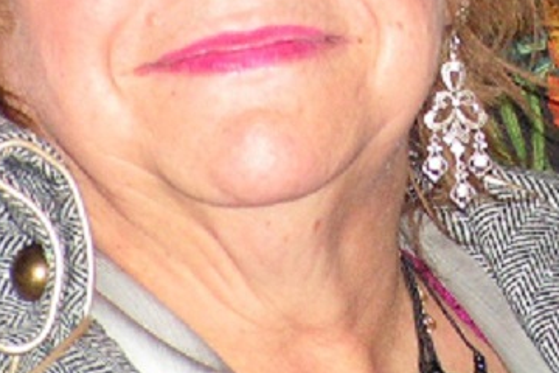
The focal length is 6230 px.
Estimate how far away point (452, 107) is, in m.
1.867
